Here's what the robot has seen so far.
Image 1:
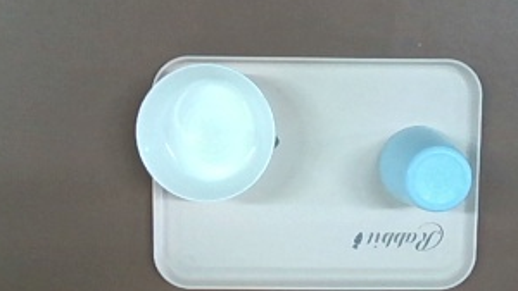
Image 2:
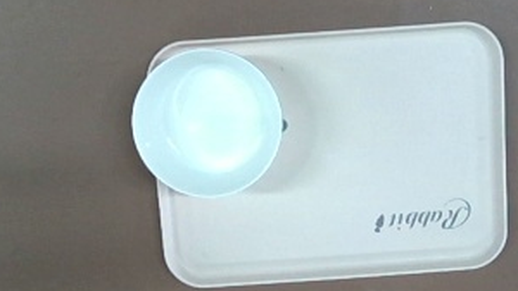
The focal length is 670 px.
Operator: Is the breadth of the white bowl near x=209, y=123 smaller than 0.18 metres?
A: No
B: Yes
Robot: B
